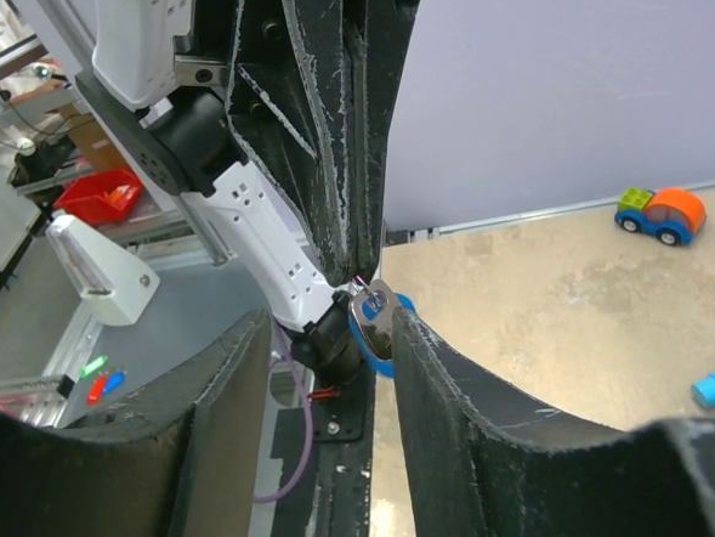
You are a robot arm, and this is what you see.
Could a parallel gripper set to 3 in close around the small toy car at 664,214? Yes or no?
Yes.

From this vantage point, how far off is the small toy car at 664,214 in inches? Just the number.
26

